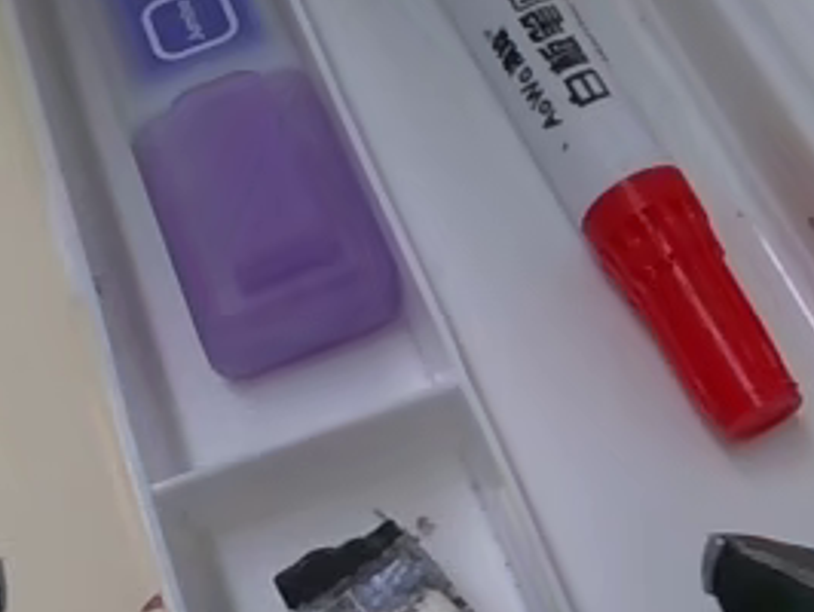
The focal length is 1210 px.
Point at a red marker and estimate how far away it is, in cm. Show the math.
Pixel: (644, 218)
Opposite edges: (505, 108), (597, 48)
Size in pixels = √((597 - 505)² + (108 - 48)²) = 110 px
Real size ≈ 1.4 cm
Depth = focal length · real size / size in pixels = 1210 · 1.4 / 110 = 15.4 cm
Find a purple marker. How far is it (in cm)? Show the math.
Pixel: (276, 246)
Opposite edges: (124, 93), (283, 36)
Size in pixels = √((283 - 124)² + (93 - 36)²) = 169 px
Real size ≈ 2.3 cm
Depth = focal length · real size / size in pixels = 1210 · 2.3 / 169 = 16.5 cm
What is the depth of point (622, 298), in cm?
15.0
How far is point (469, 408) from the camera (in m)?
0.141
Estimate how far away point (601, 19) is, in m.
0.164
